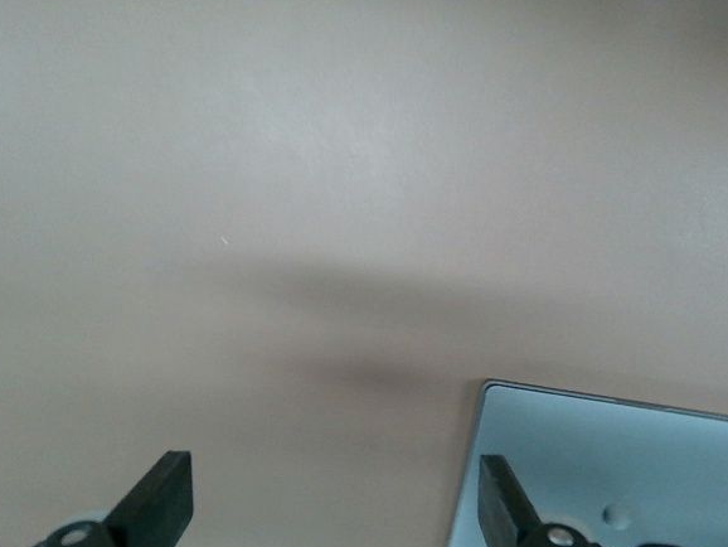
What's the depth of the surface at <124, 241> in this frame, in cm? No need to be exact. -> 42 cm
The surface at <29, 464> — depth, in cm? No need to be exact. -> 45 cm
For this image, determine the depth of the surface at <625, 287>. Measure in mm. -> 435 mm
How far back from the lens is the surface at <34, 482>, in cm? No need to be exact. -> 45 cm
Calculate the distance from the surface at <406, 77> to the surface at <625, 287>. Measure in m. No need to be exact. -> 0.27 m
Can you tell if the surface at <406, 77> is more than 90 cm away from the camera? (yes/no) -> no
